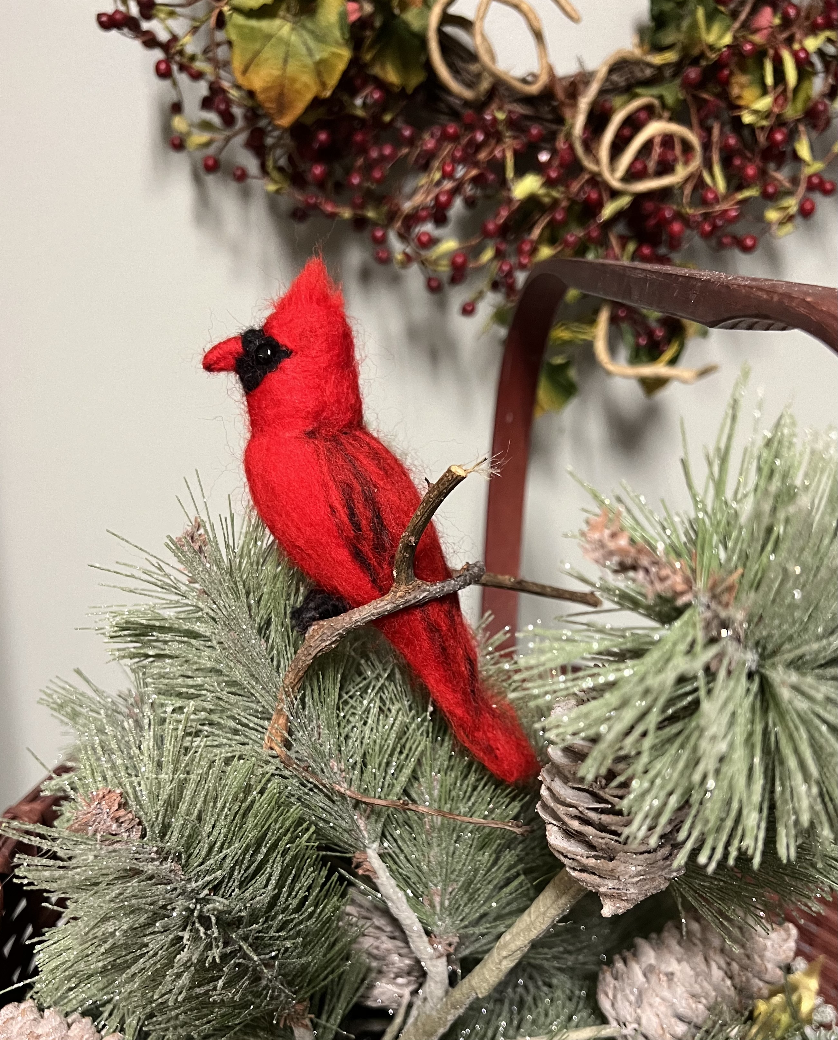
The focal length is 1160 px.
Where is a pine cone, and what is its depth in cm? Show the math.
Position in the image: (600, 834)
Opposite edges: (554, 709), (646, 896)
Apparent size = √((646 − 554)² + (896 − 709)²) = 208 px
True size ≈ 4.5 cm
Distance from the camera = focal length × true size / apparent size = 1160 × 4.5 / 208 = 25.1 cm
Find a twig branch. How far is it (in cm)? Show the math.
Position in the image: (395, 600)
Opposite edges: (264, 744), (467, 475)
Apparent size = √((467 − 264)² + (744 − 475)²) = 337 px
True size ≈ 8.3 cm
Distance from the camera = focal length × true size / apparent size = 1160 × 8.3 / 337 = 28.6 cm
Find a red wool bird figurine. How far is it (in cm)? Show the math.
Position in the image: (353, 505)
Opposite edges: (266, 321), (503, 779)
Apparent size = √((503 − 266)² + (779 − 321)²) = 516 px
True size ≈ 13.2 cm
Distance from the camera = focal length × true size / apparent size = 1160 × 13.2 / 516 = 29.7 cm
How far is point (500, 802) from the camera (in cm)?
31.6
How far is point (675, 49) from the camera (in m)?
0.393
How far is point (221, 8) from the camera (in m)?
0.369
